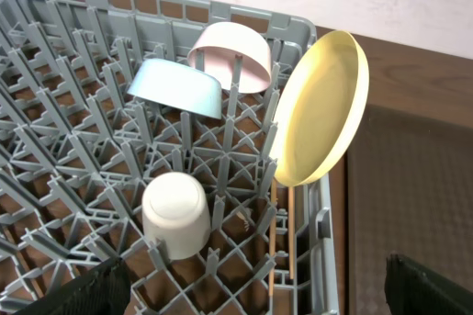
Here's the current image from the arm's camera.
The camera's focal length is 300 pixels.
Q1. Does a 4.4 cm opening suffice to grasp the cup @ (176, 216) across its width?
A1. no

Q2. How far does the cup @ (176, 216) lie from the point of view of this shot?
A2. Close to 26.3 cm.

